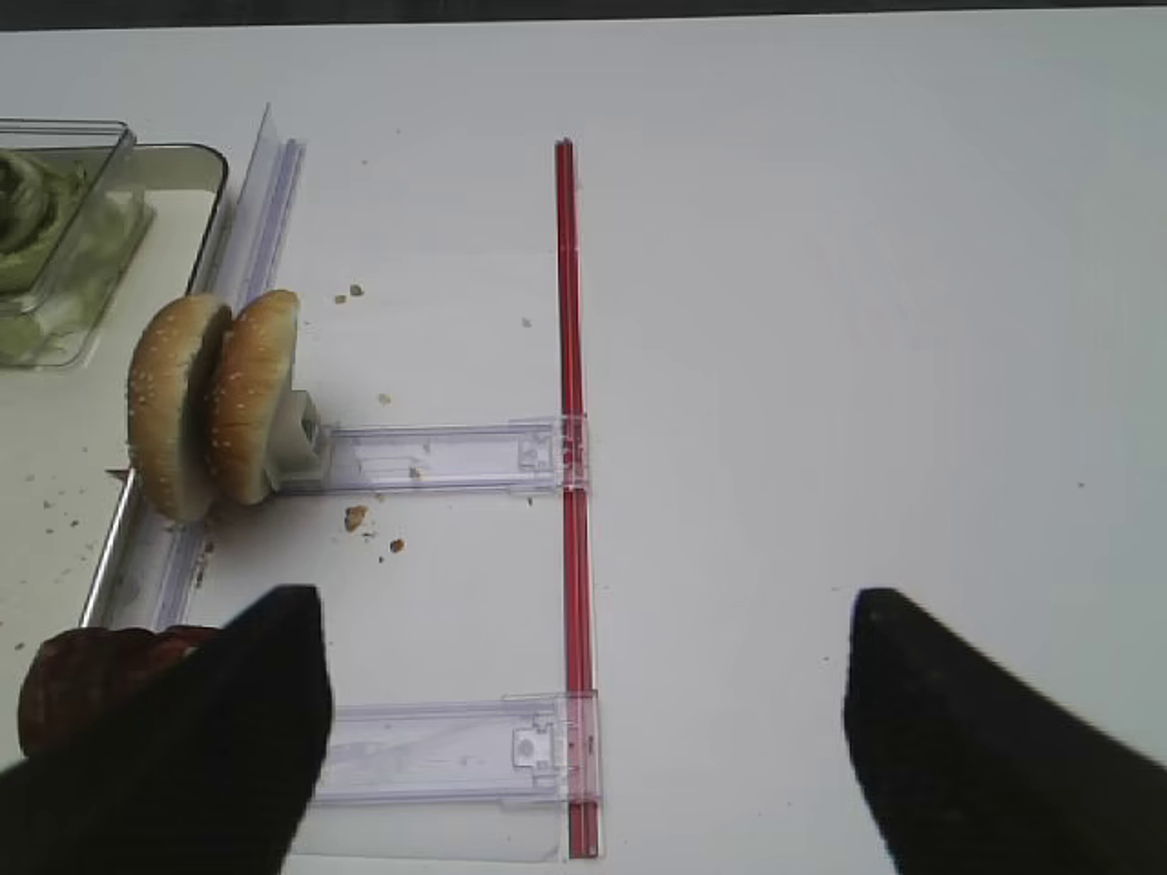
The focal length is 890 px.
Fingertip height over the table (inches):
8.8
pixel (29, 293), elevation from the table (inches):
0.9
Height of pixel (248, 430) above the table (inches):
2.7
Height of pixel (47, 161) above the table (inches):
1.2
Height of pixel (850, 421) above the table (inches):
0.0
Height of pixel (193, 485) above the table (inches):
2.0
